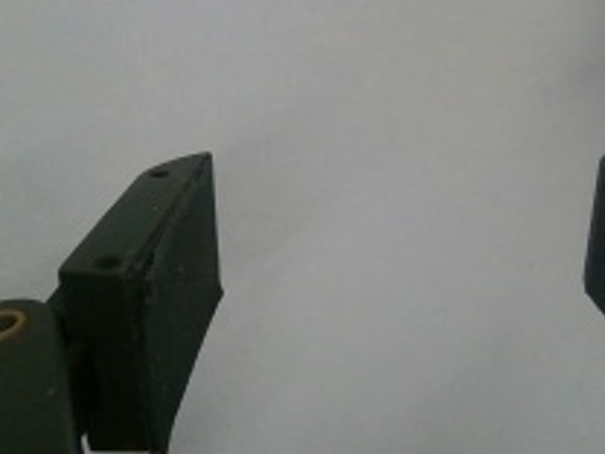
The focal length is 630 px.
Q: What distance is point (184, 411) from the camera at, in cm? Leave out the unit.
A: 14.6
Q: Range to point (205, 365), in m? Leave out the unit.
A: 0.152
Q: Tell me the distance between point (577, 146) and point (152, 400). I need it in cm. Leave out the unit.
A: 21.0
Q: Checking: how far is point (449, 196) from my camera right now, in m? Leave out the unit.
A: 0.202
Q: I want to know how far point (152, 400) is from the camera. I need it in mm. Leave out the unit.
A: 77
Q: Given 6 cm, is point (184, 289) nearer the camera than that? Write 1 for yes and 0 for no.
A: 0
